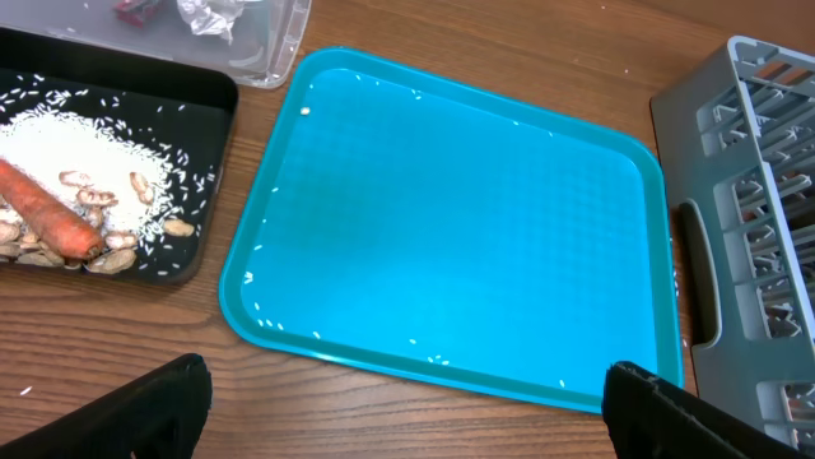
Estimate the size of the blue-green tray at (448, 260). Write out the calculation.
Physical size ~ 41.0 cm
Opposite edges: (254, 187), (671, 277)
Size in pixels = sqrt((671 - 254)**2 + (277 - 187)**2) = 427 px
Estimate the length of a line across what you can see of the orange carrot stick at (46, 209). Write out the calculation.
Physical size ~ 2.4 cm
Opposite edges: (33, 228), (55, 199)
Size in pixels = sqrt((55 - 33)**2 + (228 - 199)**2) = 36 px
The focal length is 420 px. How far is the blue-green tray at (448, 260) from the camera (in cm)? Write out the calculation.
Depth = focal length * physical size / size in pixels = 420 * 41.0 / 427 = 40.3 cm
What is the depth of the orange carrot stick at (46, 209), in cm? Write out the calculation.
Depth = focal length * physical size / size in pixels = 420 * 2.4 / 36 = 28.0 cm
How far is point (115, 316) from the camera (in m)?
0.302
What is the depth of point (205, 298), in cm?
32.1
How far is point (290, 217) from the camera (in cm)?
35.8
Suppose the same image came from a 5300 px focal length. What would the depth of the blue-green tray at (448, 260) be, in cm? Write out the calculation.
Depth = focal length * physical size / size in pixels = 5300 * 41.0 / 427 = 508.9 cm
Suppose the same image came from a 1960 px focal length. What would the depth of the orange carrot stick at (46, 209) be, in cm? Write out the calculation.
Depth = focal length * physical size / size in pixels = 1960 * 2.4 / 36 = 130.7 cm
